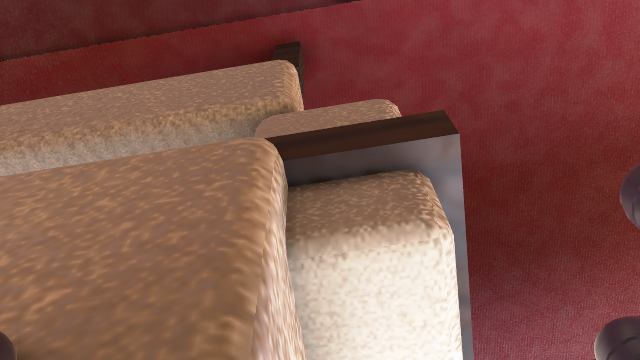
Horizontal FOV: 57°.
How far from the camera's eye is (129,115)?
0.597 metres

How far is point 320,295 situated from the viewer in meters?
0.350

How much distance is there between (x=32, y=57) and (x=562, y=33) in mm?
962

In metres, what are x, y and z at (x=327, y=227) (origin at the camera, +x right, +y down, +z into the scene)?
(0.004, 0.028, 0.351)

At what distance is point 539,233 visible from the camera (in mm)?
1248

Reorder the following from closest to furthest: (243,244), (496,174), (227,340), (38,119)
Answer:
(227,340)
(243,244)
(38,119)
(496,174)

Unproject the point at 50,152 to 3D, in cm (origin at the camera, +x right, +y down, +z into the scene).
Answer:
(-26.8, -2.7, 58.7)

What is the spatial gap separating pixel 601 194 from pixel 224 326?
1.167 m

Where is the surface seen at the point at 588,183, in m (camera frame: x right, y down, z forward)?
(0.547, 0.007, 1.200)

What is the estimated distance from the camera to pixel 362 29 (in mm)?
1059

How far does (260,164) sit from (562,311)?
1.182 m

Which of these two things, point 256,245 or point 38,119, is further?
point 38,119

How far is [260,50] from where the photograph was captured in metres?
1.071

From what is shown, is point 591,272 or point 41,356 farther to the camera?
point 591,272

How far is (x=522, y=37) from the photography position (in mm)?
1071

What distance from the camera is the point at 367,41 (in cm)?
106.8

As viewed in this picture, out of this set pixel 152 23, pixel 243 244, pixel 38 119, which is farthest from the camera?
pixel 152 23

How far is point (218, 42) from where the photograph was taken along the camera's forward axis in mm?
1063

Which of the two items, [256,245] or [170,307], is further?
[256,245]

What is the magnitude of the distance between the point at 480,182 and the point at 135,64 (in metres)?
0.706

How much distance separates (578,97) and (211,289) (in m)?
1.052

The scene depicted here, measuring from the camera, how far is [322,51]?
107.4 cm

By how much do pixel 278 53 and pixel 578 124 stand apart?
1.967 feet
